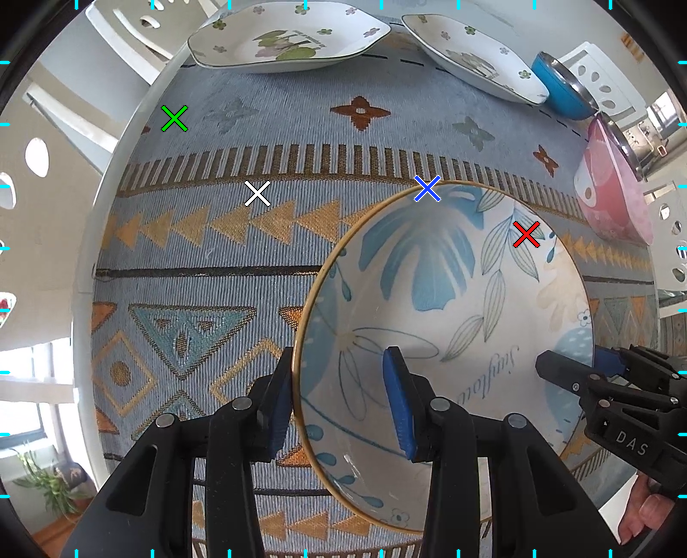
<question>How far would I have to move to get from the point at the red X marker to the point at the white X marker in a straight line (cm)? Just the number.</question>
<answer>16.7</answer>
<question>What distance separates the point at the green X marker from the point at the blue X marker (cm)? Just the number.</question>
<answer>20.2</answer>
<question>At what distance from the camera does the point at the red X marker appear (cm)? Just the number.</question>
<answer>13.3</answer>
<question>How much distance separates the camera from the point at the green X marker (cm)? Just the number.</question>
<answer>15.1</answer>
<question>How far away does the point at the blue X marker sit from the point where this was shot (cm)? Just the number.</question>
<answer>11.9</answer>
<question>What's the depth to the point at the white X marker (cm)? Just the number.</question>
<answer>14.4</answer>
